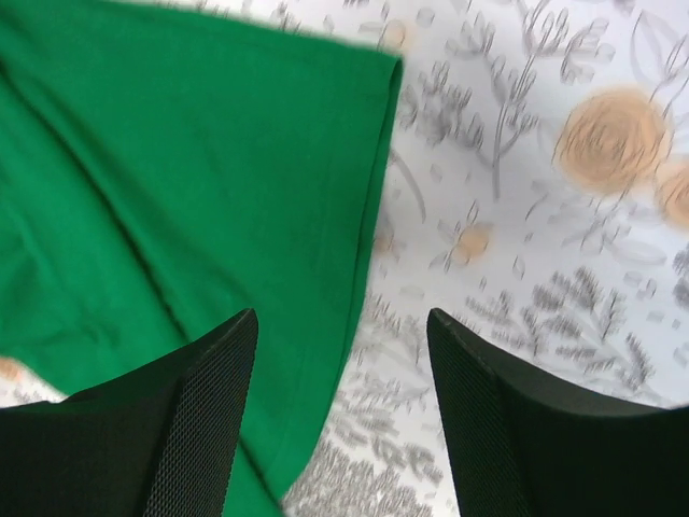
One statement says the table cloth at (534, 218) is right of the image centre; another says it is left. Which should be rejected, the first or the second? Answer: The second
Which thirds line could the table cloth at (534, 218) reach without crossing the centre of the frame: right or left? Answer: Right
